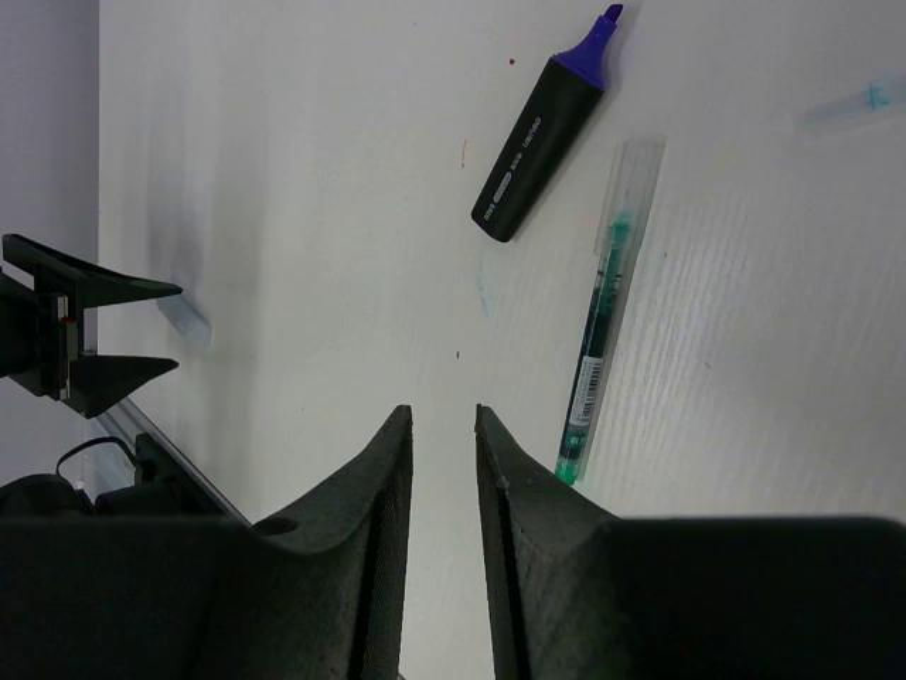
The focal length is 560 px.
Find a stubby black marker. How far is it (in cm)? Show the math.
Pixel: (538, 135)
Endpoints: (524, 105), (578, 133)
Size in pixels = √((578 − 524)² + (133 − 105)²) = 61 px
Physical size ≈ 2.6 cm
Depth = focal length × physical size / size in pixels = 560 × 2.6 / 61 = 23.9 cm
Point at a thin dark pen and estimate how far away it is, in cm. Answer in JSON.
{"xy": [602, 326], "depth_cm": 21.9}
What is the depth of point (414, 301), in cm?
29.7
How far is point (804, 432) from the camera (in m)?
0.181
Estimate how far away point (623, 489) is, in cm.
22.6
